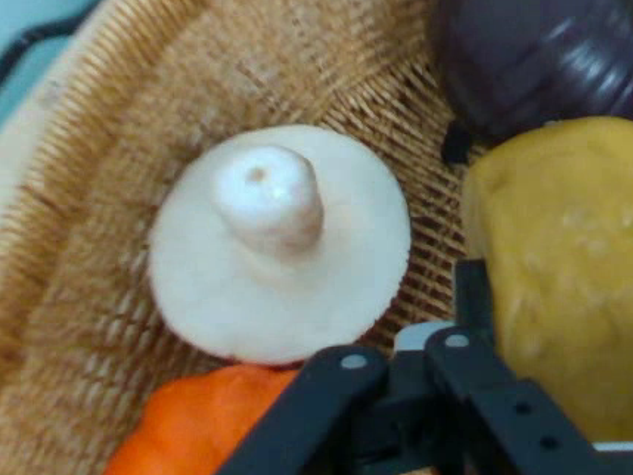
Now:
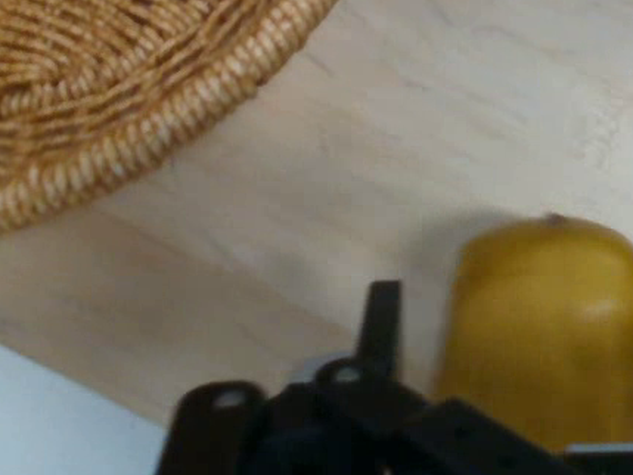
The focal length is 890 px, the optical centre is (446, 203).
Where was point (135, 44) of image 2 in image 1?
out of view
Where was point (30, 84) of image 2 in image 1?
out of view
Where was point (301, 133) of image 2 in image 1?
out of view
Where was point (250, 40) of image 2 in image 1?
out of view
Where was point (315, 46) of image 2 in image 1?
out of view
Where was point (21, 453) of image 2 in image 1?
out of view
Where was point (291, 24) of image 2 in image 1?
out of view
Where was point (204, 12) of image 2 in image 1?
out of view
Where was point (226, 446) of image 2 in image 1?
on the gripper
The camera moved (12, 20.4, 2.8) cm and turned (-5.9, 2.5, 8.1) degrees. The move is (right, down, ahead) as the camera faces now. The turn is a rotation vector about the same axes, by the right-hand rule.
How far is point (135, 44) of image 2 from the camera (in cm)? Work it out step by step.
Match in image 1: out of view, so can't triangulate
Estimated depth ≈ 25.4 cm
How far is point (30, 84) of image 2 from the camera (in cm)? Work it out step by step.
Match in image 1: out of view, so can't triangulate
Estimated depth ≈ 25.1 cm
